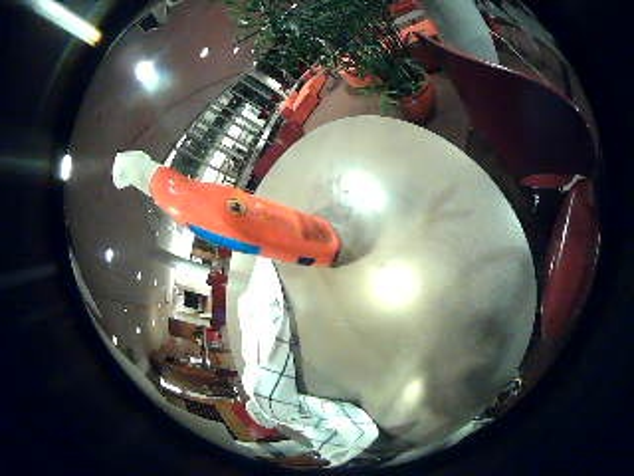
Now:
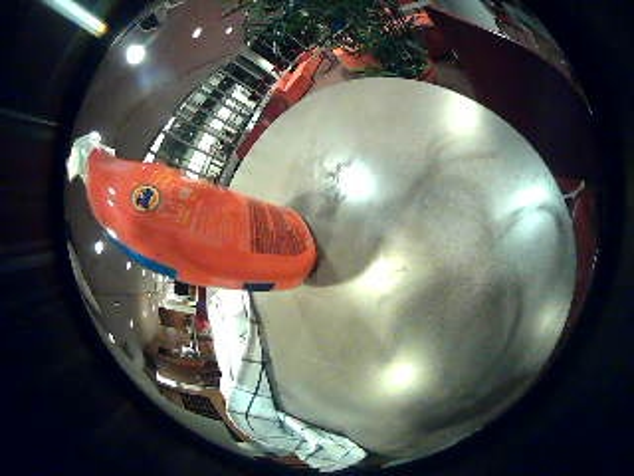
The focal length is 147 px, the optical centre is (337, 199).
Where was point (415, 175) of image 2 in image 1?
[399, 191]
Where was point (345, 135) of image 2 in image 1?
[355, 164]
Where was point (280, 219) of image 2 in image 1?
[315, 222]
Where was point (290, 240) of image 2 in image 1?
[323, 234]
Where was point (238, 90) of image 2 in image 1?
[247, 108]
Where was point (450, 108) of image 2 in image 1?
[424, 143]
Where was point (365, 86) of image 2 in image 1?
[368, 123]
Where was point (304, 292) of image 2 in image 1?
[329, 271]
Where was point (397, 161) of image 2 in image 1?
[388, 182]
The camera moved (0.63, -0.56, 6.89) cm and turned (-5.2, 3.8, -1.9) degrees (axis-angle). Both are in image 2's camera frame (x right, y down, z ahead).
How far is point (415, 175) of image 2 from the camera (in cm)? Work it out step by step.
Same point in image 1: (399, 191)
Lens distortion: small
Corrected for the turn = (399, 191) rotated by (5.2, -3.8, 1.9) degrees = (389, 180)
Disparity in x = 389 − 415 = -26 px
Pixels from centre = 389 − 337 = 52 px
Depth = (focal length × move right − pixels from centre × move ahead) ÷ disparity = (147 × 0.63 − 52 × 6.89) ÷ (-26) = (92.61 − 358.28) ÷ (-26) = -265.67 ÷ (-26) = 10.2 cm
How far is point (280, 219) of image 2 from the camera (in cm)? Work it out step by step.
Same point in image 1: (315, 222)
Lens distortion: small
Corrected for the turn = (315, 222) rotated by (5.2, -3.8, 1.9) degrees = (305, 208)
Disparity in x = 305 − 280 = 25 px
Pixels from centre = 305 − 337 = -32 px
Depth = (focal length × move right − pixels from centre × move ahead) ÷ disparity = (147 × 0.63 − (-32) × 6.89) ÷ 25 = (92.61 − (-220.48)) ÷ 25 = 313.09 ÷ 25 = 12.5 cm
